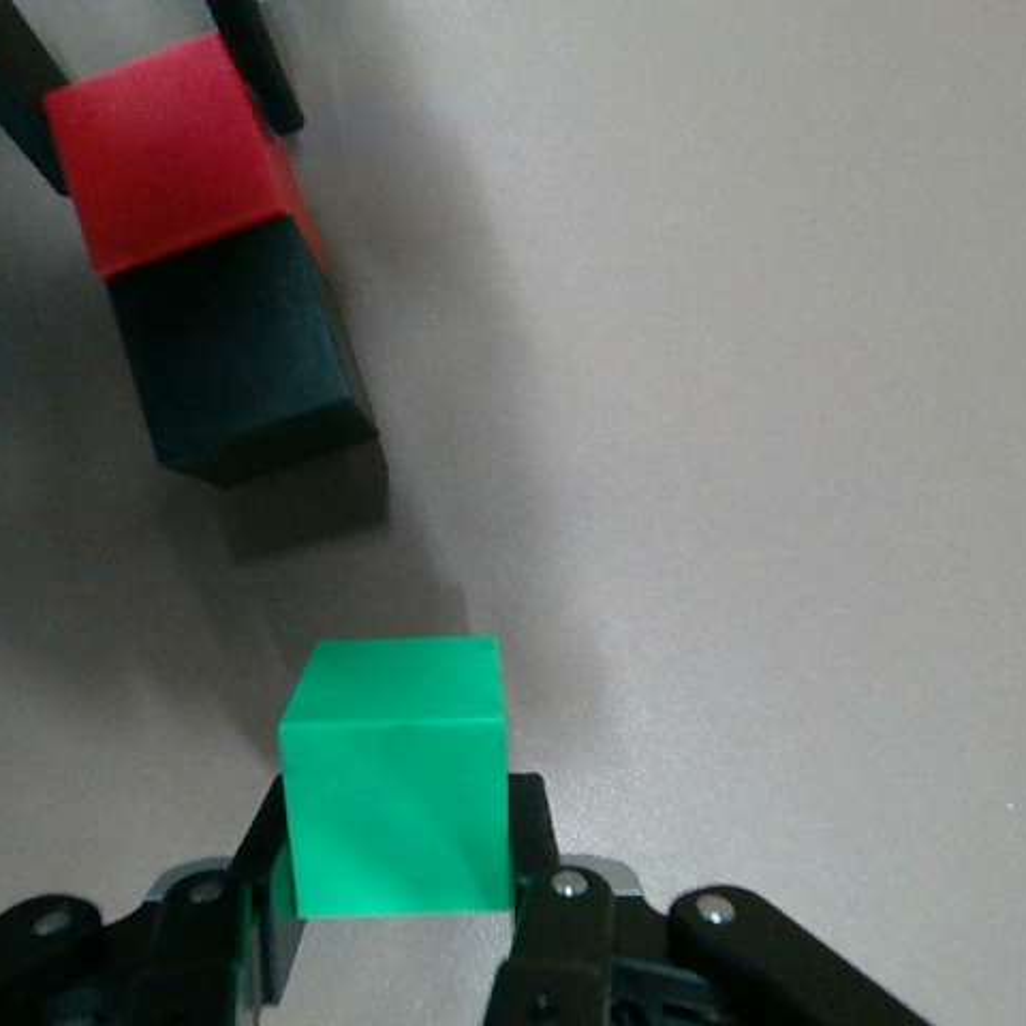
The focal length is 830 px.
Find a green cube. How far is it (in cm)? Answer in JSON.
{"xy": [394, 725], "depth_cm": 12.3}
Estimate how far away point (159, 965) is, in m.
0.094
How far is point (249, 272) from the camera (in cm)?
14.0
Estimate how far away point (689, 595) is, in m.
0.184
